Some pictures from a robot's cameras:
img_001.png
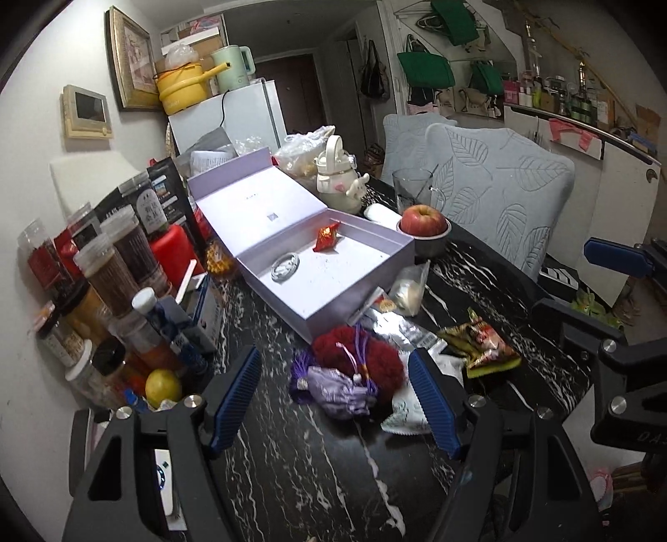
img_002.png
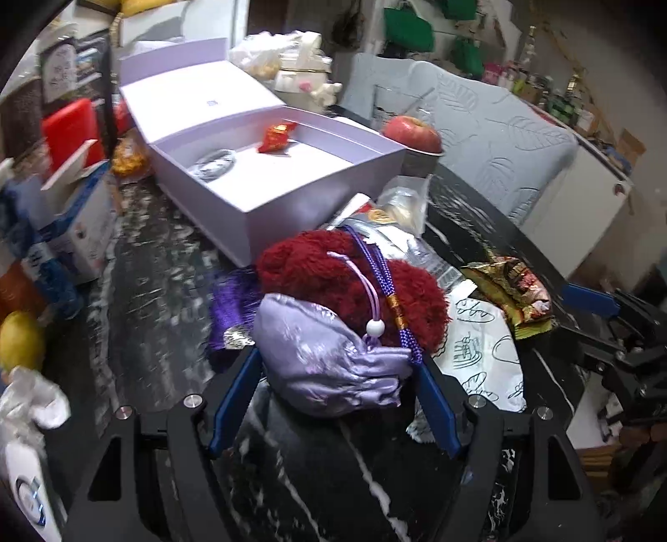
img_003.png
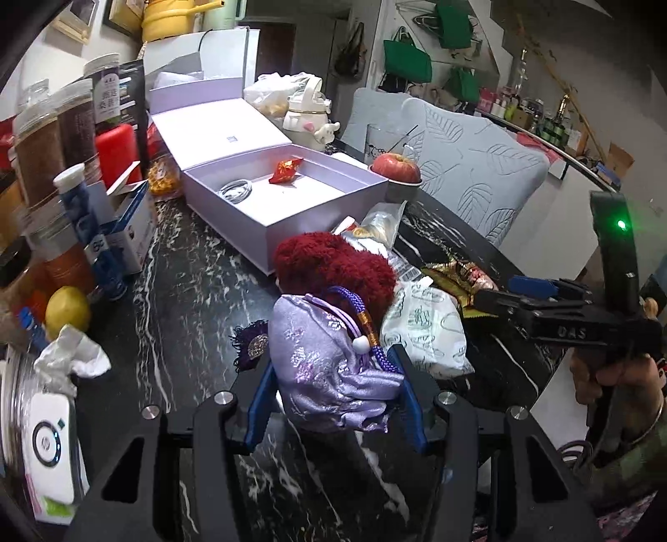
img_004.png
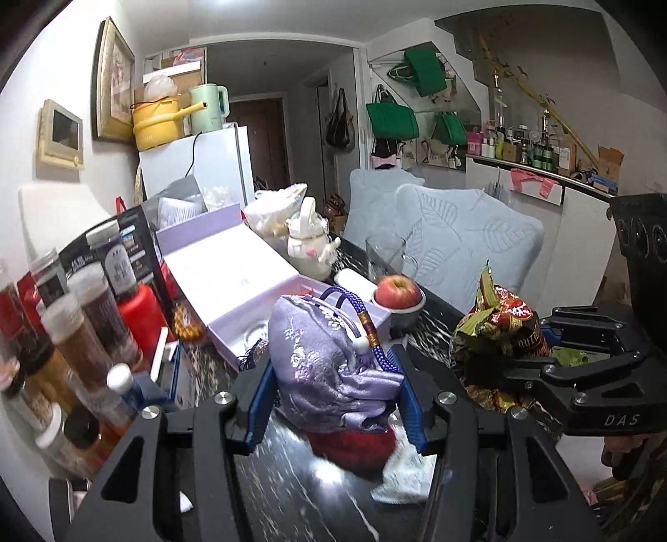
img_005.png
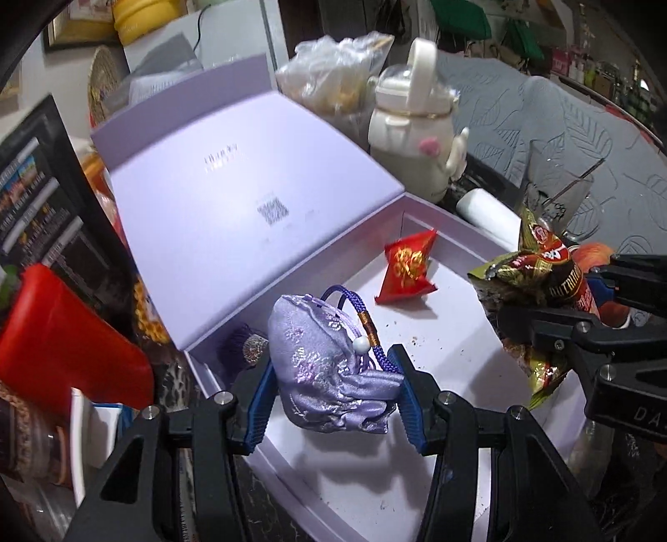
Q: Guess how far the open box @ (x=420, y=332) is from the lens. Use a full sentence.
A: Relative to the camera, the open box @ (x=420, y=332) sits at a depth of 190 mm.
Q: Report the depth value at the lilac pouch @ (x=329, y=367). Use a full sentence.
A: Measured from the camera, the lilac pouch @ (x=329, y=367) is 87 mm away.
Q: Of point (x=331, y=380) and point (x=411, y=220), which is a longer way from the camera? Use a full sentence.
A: Comparing how far point (x=331, y=380) and point (x=411, y=220) are from the camera, the farther is point (x=411, y=220).
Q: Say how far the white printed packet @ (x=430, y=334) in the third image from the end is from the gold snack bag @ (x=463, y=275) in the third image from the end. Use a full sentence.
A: Taking depth into account, the white printed packet @ (x=430, y=334) in the third image from the end and the gold snack bag @ (x=463, y=275) in the third image from the end are 83 mm apart.
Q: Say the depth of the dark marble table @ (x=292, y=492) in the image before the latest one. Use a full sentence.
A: The dark marble table @ (x=292, y=492) in the image before the latest one lies at roughly 213 mm from the camera.
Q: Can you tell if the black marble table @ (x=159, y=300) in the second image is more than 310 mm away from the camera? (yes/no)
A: no
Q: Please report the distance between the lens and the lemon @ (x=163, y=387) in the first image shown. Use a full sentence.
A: The lemon @ (x=163, y=387) in the first image shown is at a depth of 256 mm.
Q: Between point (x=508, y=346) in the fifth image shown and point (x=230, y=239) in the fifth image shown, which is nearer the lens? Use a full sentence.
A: For point (x=230, y=239) in the fifth image shown versus point (x=508, y=346) in the fifth image shown, closer to the camera is point (x=508, y=346) in the fifth image shown.
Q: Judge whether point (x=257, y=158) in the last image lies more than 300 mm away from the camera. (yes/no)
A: no
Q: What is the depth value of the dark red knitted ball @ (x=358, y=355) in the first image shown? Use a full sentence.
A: The dark red knitted ball @ (x=358, y=355) in the first image shown has a depth from the camera of 232 mm.
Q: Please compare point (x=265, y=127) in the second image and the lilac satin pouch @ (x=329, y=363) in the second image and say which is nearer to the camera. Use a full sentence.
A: Of point (x=265, y=127) in the second image and the lilac satin pouch @ (x=329, y=363) in the second image, nearest the camera position is the lilac satin pouch @ (x=329, y=363) in the second image.
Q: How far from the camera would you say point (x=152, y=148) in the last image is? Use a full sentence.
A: Looking through the camera, point (x=152, y=148) in the last image is about 192 mm away.
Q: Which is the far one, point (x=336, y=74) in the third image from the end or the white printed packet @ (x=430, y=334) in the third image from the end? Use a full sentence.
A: Measured from the camera, the farther of point (x=336, y=74) in the third image from the end and the white printed packet @ (x=430, y=334) in the third image from the end is point (x=336, y=74) in the third image from the end.
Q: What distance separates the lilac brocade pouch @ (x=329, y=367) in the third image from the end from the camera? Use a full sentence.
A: Along the camera's viewing axis, the lilac brocade pouch @ (x=329, y=367) in the third image from the end is 87 mm out.
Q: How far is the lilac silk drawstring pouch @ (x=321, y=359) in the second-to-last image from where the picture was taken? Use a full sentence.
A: The range from the camera to the lilac silk drawstring pouch @ (x=321, y=359) in the second-to-last image is 87 mm.
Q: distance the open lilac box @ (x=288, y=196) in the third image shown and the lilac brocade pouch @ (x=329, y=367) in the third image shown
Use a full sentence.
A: Measured in 3D, the distance from the open lilac box @ (x=288, y=196) in the third image shown to the lilac brocade pouch @ (x=329, y=367) in the third image shown is 344 mm.
